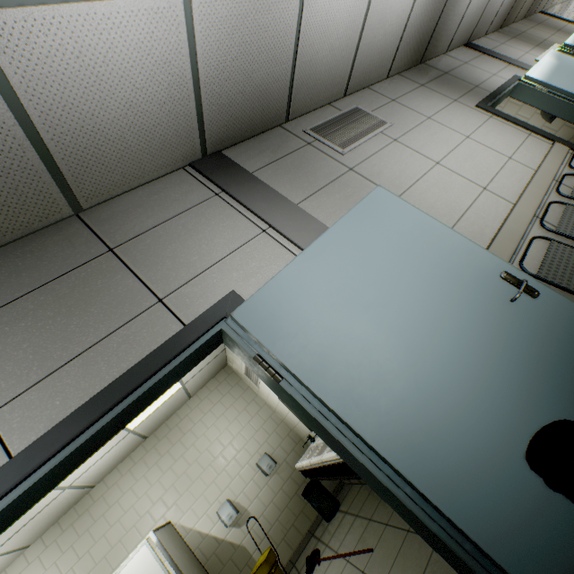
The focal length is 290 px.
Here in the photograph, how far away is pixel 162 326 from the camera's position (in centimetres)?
150

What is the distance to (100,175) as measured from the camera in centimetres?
179

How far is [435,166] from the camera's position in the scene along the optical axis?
275cm

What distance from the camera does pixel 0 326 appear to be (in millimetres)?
1392

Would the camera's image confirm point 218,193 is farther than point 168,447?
No

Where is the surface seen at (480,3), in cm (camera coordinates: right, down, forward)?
(308, -453, 458)

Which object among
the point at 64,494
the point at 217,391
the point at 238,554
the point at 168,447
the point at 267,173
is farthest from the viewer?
the point at 217,391

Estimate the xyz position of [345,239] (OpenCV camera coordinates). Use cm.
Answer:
(37, -30, 180)

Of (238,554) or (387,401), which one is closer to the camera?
(387,401)

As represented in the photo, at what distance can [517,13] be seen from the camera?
21.4 feet

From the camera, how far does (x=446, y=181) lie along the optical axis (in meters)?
2.63

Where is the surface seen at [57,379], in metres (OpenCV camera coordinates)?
(-1.03, 0.42, 1.30)

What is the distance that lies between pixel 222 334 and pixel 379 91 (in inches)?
144

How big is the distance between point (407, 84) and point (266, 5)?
2.70m

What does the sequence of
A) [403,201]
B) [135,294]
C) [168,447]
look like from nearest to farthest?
[135,294] → [403,201] → [168,447]

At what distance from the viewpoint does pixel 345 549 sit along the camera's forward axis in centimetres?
360

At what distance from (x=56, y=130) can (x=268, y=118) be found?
5.49ft

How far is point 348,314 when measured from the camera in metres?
1.53

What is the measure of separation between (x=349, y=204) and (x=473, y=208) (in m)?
1.11

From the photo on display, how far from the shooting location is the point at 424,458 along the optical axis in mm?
1216

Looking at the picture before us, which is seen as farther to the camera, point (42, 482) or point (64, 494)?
point (64, 494)

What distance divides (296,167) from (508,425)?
2.21m

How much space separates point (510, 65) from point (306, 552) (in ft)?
29.0
